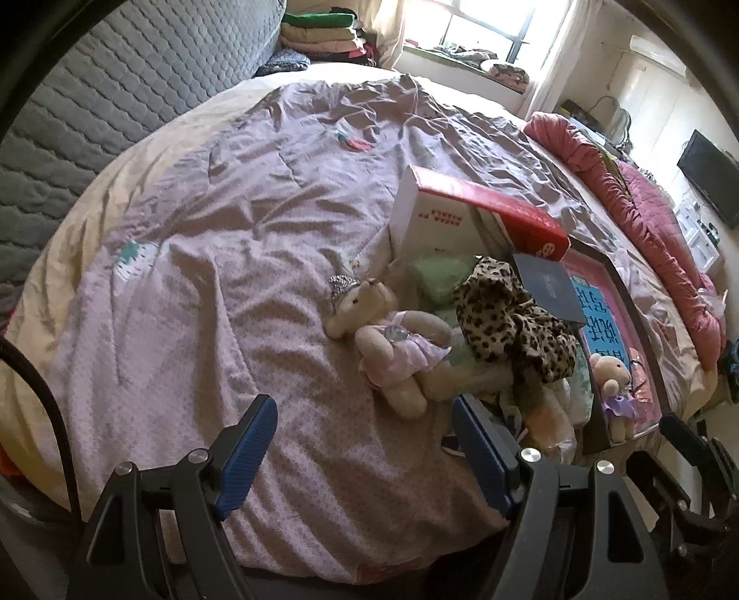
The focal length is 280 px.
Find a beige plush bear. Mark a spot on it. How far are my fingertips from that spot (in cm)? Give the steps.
Where the fingertips would meet: pixel (366, 396), depth ≈ 13.1 cm
Beige plush bear: pixel (404, 349), depth ≈ 17.2 cm
Forward = object depth - fingertip depth = 17.2 - 13.1 = 4.1 cm
Right of the fingertips ≈ 2.3 cm
Down from the fingertips ≈ -1.9 cm
Total distance = √(forward² + right² + down²) = √(4.1² + 2.3² + (-1.9)²) = 5.1 cm
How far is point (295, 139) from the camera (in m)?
0.372
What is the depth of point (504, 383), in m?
0.178
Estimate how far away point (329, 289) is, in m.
0.219
